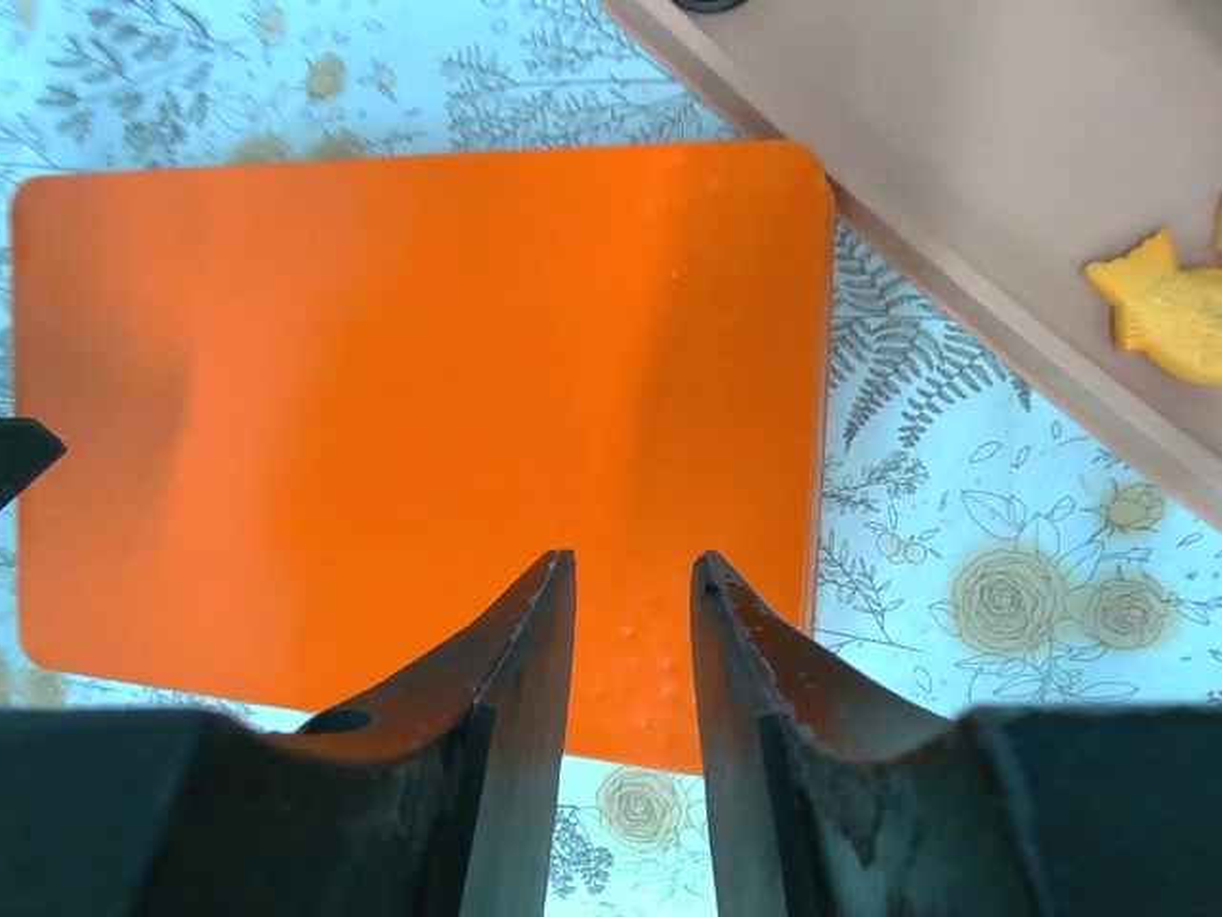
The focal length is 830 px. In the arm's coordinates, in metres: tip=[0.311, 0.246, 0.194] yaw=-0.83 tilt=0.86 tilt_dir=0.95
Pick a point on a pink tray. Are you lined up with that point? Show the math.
Pink tray: pixel (1039, 153)
Spot straight below the gripper: (719, 512)
Error right in the image ≈ 0.104 m
Error up in the image ≈ 0.121 m
Image right, in the arm's axes = (cos(yaw), sin(yaw)) = (cos(-0.83), sin(-0.83)) = (0.675, -0.738)
Image up, in the arm's axes = (-sin(yaw), cos(yaw)) = (0.738, 0.675)
Move = error right × image right + error up × image up = 0.104 × (0.675, -0.738) + 0.121 × (0.738, 0.675) = (0.159, 0.005) m
New position = tip + move = (0.311, 0.246) + (0.159, 0.005) = (0.470, 0.251) m
Length of the move = √(0.159² + 0.005²) = 0.159 m
Lined up (within 0.02 m)? 0.159 ≥ 0.02, so no
